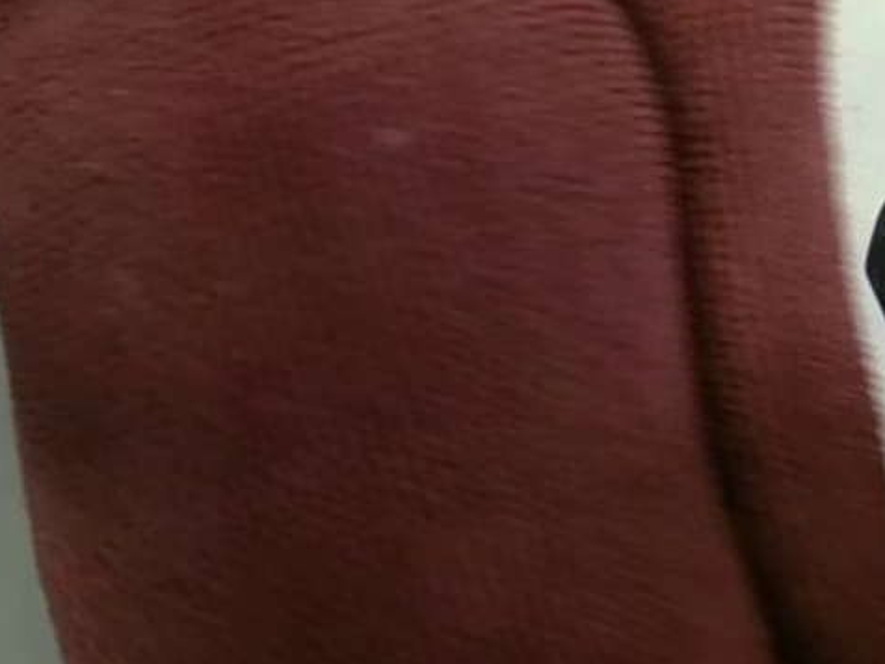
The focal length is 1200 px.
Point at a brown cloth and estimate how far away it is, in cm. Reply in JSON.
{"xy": [393, 339], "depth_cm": 8.5}
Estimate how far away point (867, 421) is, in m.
0.102
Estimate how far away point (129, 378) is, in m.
0.094
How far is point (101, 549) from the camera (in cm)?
10.2
